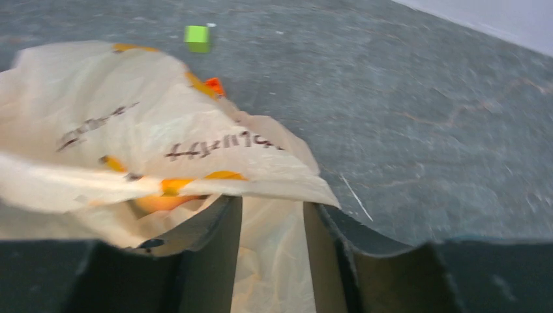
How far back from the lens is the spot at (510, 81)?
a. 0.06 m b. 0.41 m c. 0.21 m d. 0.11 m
b.
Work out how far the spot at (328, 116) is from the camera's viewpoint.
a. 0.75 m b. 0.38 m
b.
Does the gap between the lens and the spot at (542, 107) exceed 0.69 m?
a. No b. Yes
a.
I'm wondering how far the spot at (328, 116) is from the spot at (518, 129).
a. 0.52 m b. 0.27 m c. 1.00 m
b.
